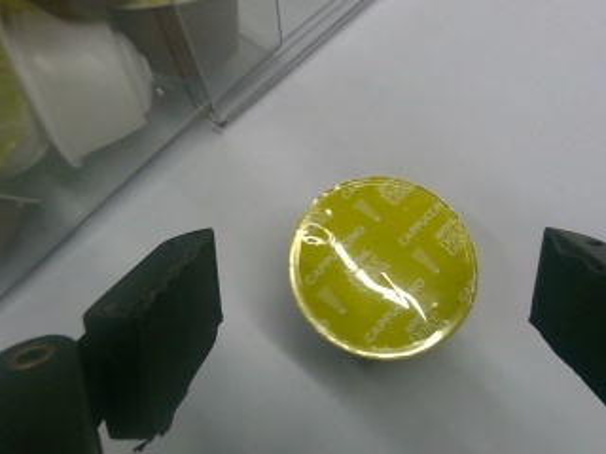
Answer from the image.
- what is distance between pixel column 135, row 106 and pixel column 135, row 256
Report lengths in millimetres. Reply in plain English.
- The estimated distance from pixel column 135, row 256 to pixel column 135, row 106 is 53 millimetres.
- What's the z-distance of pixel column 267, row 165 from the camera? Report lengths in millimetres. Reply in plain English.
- Pixel column 267, row 165 appears at a camera distance of 169 millimetres.
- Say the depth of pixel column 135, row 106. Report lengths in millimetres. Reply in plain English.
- Pixel column 135, row 106 is at a depth of 144 millimetres.
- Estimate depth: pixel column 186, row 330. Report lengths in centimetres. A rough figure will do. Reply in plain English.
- The distance from the camera to pixel column 186, row 330 is 8 centimetres.
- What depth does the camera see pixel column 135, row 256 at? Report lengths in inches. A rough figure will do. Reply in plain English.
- From where the picture was taken, pixel column 135, row 256 is about 6 inches away.
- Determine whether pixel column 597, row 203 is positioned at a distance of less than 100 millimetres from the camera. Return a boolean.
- False
